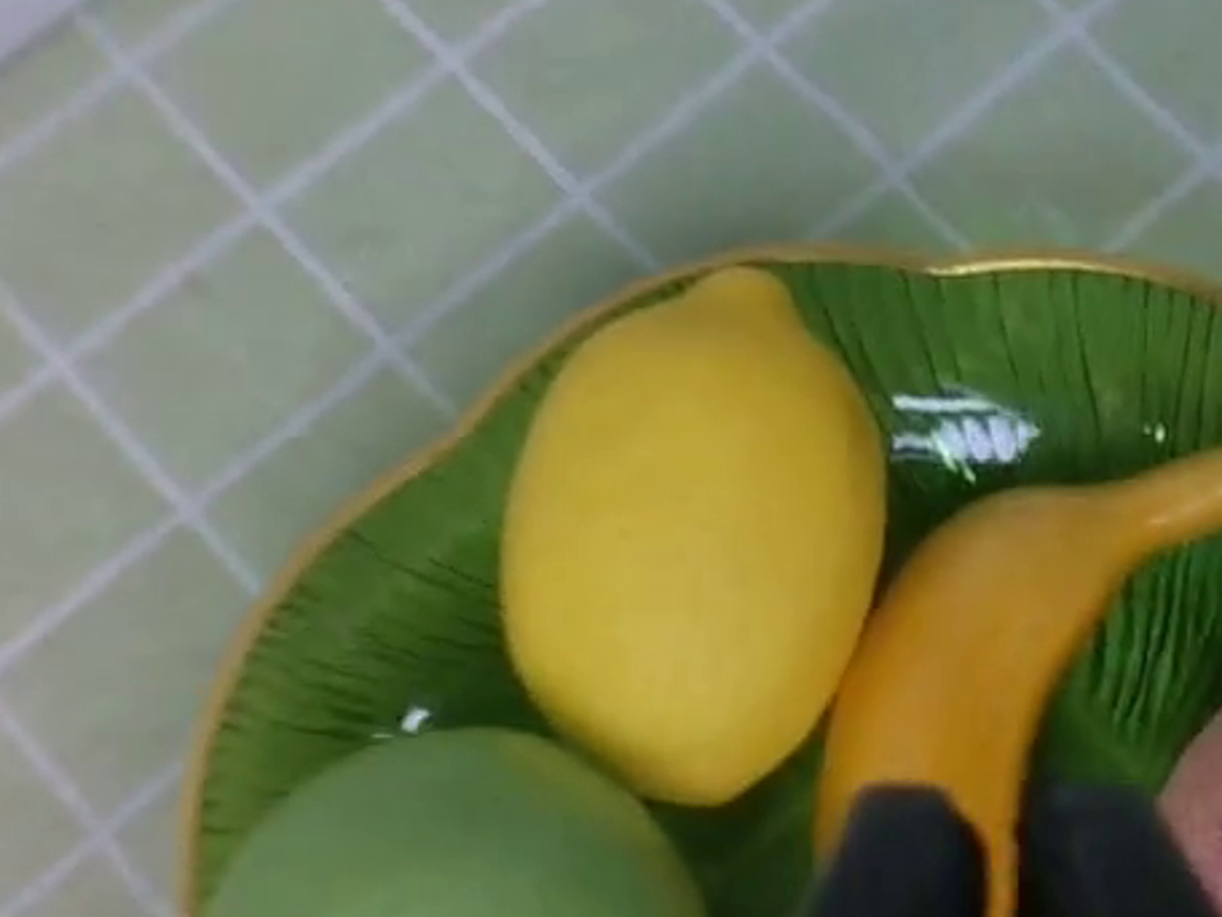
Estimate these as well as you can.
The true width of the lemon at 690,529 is 6 centimetres.
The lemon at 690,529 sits 37 centimetres from the camera.
